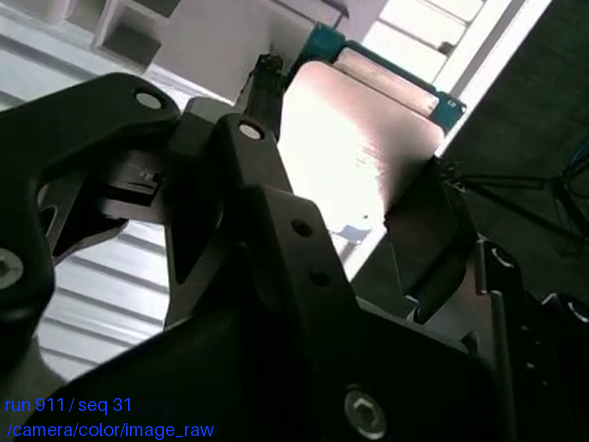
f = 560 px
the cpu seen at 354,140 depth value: 14.2 centimetres.
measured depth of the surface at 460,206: 13.5 centimetres.
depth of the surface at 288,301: 7.3 centimetres.
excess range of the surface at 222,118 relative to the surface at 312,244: 2.5 centimetres.
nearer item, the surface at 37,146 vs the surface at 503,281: The surface at 37,146.
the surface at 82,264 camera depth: 46.2 centimetres.
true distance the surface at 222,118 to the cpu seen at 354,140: 4.4 centimetres.
